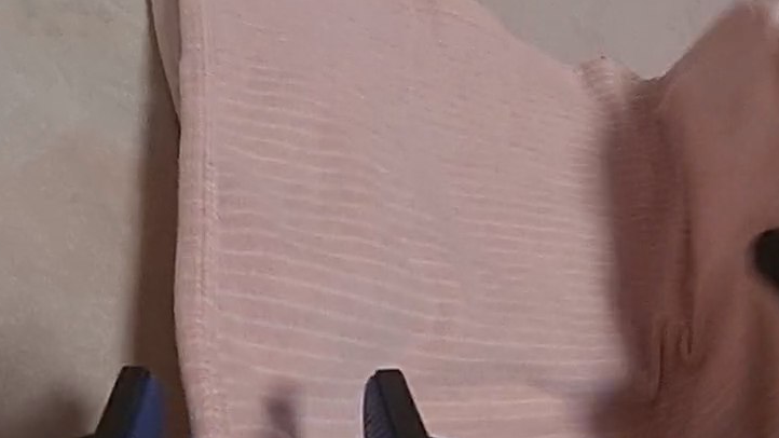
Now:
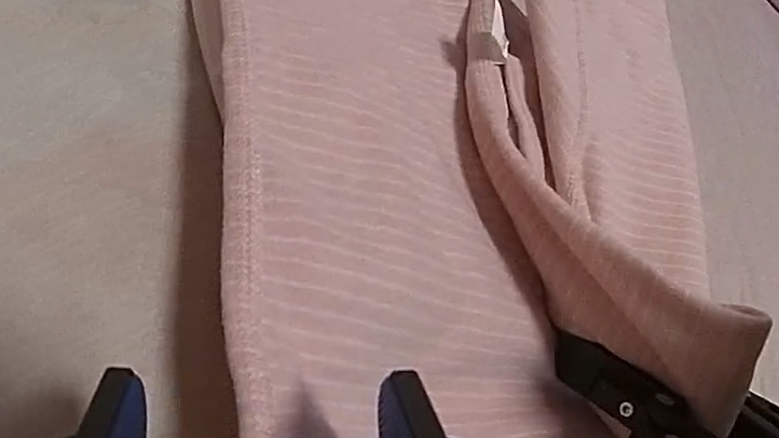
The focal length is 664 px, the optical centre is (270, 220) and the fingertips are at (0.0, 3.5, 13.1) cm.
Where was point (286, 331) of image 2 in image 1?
[242, 346]
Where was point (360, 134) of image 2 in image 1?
[323, 142]
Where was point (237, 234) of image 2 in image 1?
[192, 248]
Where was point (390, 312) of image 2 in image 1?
[351, 323]
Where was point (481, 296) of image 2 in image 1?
[453, 302]
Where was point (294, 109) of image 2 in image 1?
[253, 120]
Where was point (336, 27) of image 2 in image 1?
[300, 34]
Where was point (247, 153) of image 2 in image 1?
[203, 166]
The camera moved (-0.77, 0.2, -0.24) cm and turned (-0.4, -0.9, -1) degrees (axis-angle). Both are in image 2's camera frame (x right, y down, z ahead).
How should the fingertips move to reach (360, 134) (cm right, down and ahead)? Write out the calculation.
Match in image 1: (323, 142)
Lens distortion: small
Corrected for the turn = (323, 142) rotated by (0.4, 0.9, 1) degrees = (335, 138)
Shift in x = 335 - 360 = -25 px
Pixels from centre = 335 - 270 = 65 px
Depth = (focal length × move right - pixels from centre × move ahead) / shift = (664 × (-0.77) - 65 × (-0.24)) / (-25) = (-511.28 - (-15.6)) / (-25) = -495.68 / (-25) = 19.8 cm
Right of the camera = (x - centre x) × depth / focal length = (360 - 270) × 19.8 / 664 = 2.7 cm
Down from the camera = (y - centre y) × depth / focal length = (134 - 220) × 19.8 / 664 = -2.6 cm
Offset = (right, down, depth) - fingertips = (2.7, -2.6, 19.8) - (0.0, 3.5, 13.1) = (2.7, -6.1, 6.7) cm
If I closed now, would that point be between the fingertips? no
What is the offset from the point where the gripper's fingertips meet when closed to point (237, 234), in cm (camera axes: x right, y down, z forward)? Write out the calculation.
Match in image 1: (192, 248)
Lens distortion: small
Corrected for the turn = (192, 248) rotated by (0.4, 0.9, 1) degrees = (202, 242)
Shift in x = 202 - 237 = -35 px
Pixels from centre = 202 - 270 = -68 px
Depth = (focal length × move right - pixels from centre × move ahead) / shift = (664 × (-0.77) - (-68) × (-0.24)) / (-35) = (-511.28 - 16.32) / (-35) = -527.6 / (-35) = 15.1 cm
Right of the camera = (x - centre x) × depth / focal length = (237 - 270) × 15.1 / 664 = -0.8 cm
Down from the camera = (y - centre y) × depth / focal length = (234 - 220) × 15.1 / 664 = 0.3 cm
Offset = (right, down, depth) - fingertips = (-0.8, 0.3, 15.1) - (0.0, 3.5, 13.1) = (-0.8, -3.2, 2.0) cm
If I closed now, would that point be between the fingertips? no
